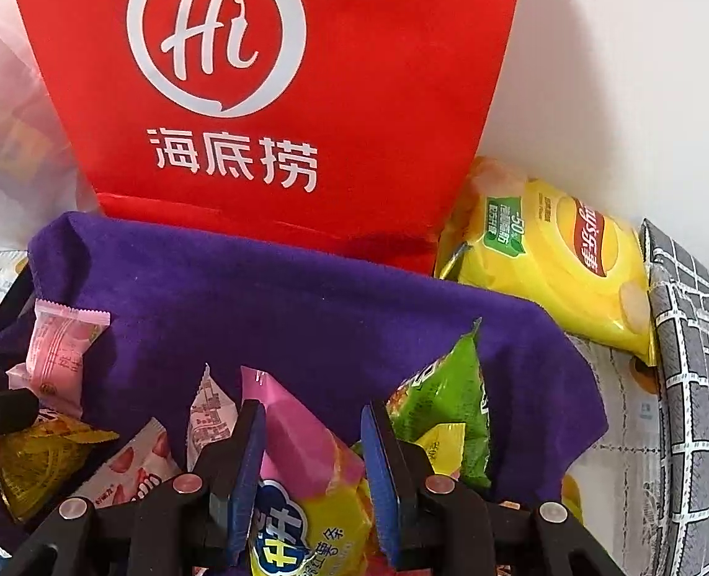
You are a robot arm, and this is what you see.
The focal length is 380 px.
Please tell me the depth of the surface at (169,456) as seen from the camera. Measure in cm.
15.1cm
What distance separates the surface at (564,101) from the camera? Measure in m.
0.225m
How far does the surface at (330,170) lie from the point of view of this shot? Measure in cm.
16.6cm
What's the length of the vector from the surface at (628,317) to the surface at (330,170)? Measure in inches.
8.6in
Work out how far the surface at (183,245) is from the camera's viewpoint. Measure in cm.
21.2cm
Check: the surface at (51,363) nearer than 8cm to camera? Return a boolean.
False
